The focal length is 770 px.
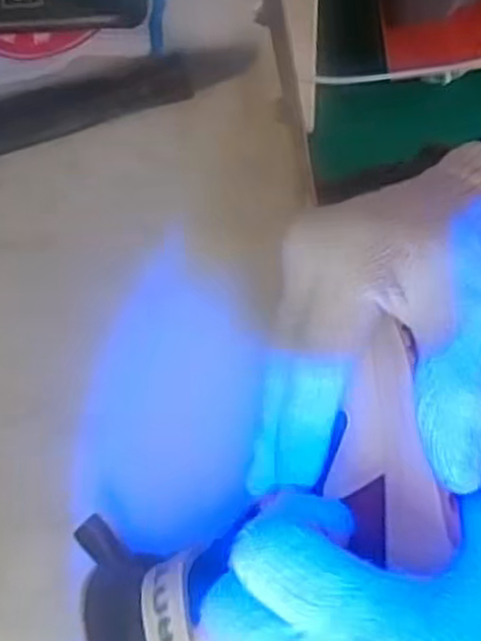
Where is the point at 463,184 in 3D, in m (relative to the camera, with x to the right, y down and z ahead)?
(0.094, -0.058, 0.320)

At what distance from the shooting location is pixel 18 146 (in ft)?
1.338

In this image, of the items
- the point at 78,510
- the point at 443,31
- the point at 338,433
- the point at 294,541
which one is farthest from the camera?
the point at 443,31

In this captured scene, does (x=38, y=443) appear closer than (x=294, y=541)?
No

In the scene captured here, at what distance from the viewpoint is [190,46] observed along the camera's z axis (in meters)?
0.412

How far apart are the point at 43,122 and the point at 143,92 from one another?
0.183ft

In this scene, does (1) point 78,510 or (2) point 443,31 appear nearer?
(1) point 78,510

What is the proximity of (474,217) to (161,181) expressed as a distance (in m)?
0.172

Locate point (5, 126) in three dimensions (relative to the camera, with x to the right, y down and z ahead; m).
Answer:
(-0.125, -0.104, 0.407)

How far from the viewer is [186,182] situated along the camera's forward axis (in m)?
0.408

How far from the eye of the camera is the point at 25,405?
1.305ft

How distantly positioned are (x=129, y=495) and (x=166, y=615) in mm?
69

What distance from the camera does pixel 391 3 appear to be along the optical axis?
3.261 ft

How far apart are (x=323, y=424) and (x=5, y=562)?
0.186m

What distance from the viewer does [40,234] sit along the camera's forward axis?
0.404 m

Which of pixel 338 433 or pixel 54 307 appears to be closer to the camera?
pixel 338 433

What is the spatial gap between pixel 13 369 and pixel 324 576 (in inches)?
8.58

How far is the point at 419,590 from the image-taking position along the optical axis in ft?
0.810

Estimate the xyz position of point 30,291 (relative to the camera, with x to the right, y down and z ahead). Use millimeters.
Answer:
(-108, -16, 403)

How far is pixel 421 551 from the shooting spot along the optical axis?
294 millimetres

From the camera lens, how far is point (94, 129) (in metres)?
0.406

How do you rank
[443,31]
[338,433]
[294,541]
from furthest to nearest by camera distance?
[443,31], [338,433], [294,541]

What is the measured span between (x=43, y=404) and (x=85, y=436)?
0.090ft
